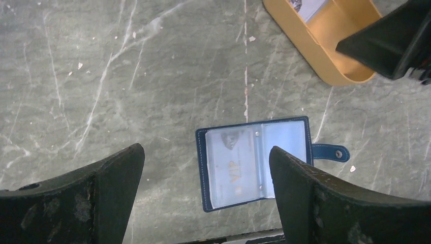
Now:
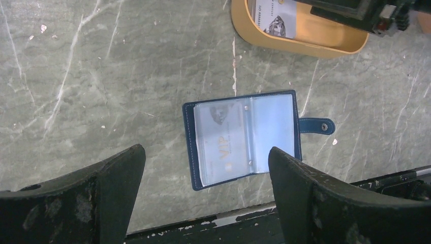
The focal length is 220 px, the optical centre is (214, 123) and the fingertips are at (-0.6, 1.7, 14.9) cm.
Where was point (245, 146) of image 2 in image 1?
[256, 171]
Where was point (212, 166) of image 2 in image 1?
[222, 189]
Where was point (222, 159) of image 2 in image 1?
[232, 183]
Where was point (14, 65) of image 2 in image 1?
[55, 97]
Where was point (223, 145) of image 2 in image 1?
[234, 169]
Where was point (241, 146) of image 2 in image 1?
[251, 170]
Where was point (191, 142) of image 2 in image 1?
[202, 165]
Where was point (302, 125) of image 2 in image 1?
[315, 151]
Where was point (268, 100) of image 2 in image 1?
[279, 126]
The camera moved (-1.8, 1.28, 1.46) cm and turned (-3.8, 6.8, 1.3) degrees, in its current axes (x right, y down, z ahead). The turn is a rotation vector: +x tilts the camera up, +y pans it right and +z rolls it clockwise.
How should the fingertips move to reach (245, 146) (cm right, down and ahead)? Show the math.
Match in image 1: (256, 171)
Lens distortion: small
Corrected for the turn = (256, 171) rotated by (3.8, -6.8, -1.3) degrees = (230, 155)
Shift in x = 230 − 245 = -15 px
Pixels from centre = 230 − 214 = 16 px
Depth = (focal length × move right − pixels from centre × move ahead) / shift = (220 × (-1.8) − 16 × 1.46) / (-15) = (-396 − 23.36) / (-15) = -419.36 / (-15) = 28.0 cm
Right of the camera = (x − centre x) × depth / focal length = (245 − 214) × 28.0 / 220 = 3.9 cm
Down from the camera = (y − centre y) × depth / focal length = (146 − 123) × 28.0 / 220 = 2.9 cm
Offset = (right, down, depth) − fingertips = (3.9, 2.9, 28.0) − (-0.6, 1.7, 14.9) = (4.5, 1.2, 13.1) cm
Between the fingers? no
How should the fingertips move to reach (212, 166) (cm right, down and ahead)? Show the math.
Match in image 1: (222, 189)
Lens distortion: small
Corrected for the turn = (222, 189) rotated by (3.8, -6.8, -1.3) degrees = (197, 174)
Shift in x = 197 − 212 = -15 px
Pixels from centre = 197 − 214 = -17 px
Depth = (focal length × move right − pixels from centre × move ahead) / shift = (220 × (-1.8) − (-17) × 1.46) / (-15) = (-396 − (-24.82)) / (-15) = -371.18 / (-15) = 24.7 cm
Right of the camera = (x − centre x) × depth / focal length = (212 − 214) × 24.7 / 220 = -0.2 cm
Down from the camera = (y − centre y) × depth / focal length = (166 − 123) × 24.7 / 220 = 4.8 cm
Offset = (right, down, depth) − fingertips = (-0.2, 4.8, 24.7) − (-0.6, 1.7, 14.9) = (0.4, 3.1, 9.8) cm
Between the fingers? no
